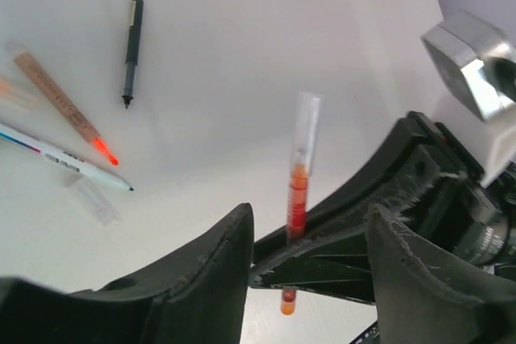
- is the gripper right of the black pen at [136, 17]
Options: No | Yes
- Yes
- What lateral offset separates the white pen at [55, 154] from the gripper's fingertips?
Options: left by 187 mm | right by 187 mm
- left by 187 mm
- How far should I advance the hand so its fingertips are level with the white pen at [55, 154]?
Options: 98 mm | 160 mm
- 98 mm
